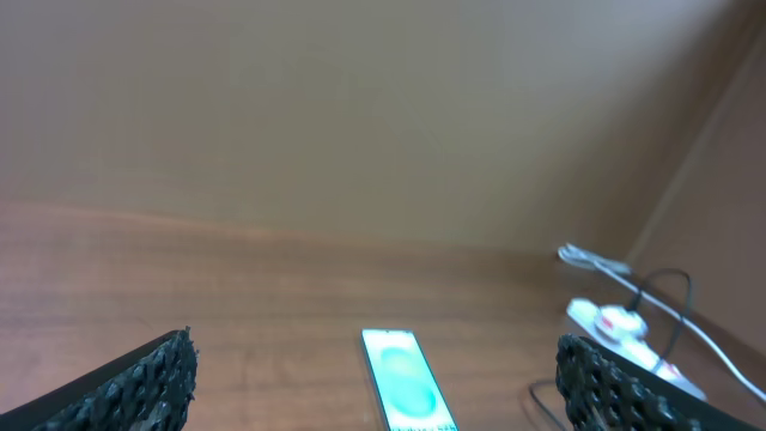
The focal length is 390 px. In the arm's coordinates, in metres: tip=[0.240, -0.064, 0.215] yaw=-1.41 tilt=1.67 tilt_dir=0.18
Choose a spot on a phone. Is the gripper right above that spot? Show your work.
Phone: pixel (415, 411)
Where the gripper would land: below the picture
Error right in the picture: about 0.097 m
Error up in the picture: about 0.205 m
Picture right, in the arm's axes = (cos(yaw), sin(yaw)) = (cos(-1.41), sin(-1.41)) = (0.160, -0.987)
Picture up, in the arm's axes = (-sin(yaw), cos(yaw)) = (0.987, 0.160)
Move = error right * picture right + error up * picture up = 0.097 * (0.160, -0.987) + 0.205 * (0.987, 0.160) = (0.218, -0.063) m
Target = tip + move = (0.240, -0.064) + (0.218, -0.063) = (0.458, -0.127) m
Length of the move = sqrt(0.218^2 + (-0.063)^2) = 0.227 m
Lined up (within 0.02 m)? 0.227 >= 0.02, so no
